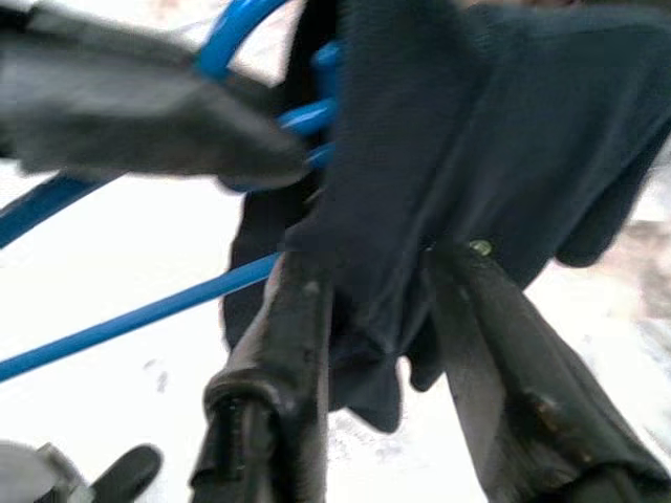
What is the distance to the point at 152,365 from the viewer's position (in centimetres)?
77.4

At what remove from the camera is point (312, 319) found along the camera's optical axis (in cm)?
6.7

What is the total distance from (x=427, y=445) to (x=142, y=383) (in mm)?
522

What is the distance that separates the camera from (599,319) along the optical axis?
0.924 meters

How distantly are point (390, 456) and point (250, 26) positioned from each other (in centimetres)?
77.8

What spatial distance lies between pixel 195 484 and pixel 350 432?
757 millimetres

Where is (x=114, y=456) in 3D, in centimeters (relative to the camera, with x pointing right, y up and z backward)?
(-36.2, -35.0, -69.9)

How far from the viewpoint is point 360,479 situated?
717mm

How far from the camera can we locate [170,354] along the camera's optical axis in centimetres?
78.7

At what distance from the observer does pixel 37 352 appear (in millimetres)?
182

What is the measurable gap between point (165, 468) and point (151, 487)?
3.1 centimetres

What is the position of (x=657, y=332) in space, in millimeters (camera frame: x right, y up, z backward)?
(711, -193, -925)

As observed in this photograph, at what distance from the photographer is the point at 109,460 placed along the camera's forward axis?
697 millimetres

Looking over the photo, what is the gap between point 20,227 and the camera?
10.6 centimetres

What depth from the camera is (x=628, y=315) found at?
93.7 cm

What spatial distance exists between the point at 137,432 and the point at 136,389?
0.239 feet

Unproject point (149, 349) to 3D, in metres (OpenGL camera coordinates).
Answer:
(-0.344, -0.194, -0.788)
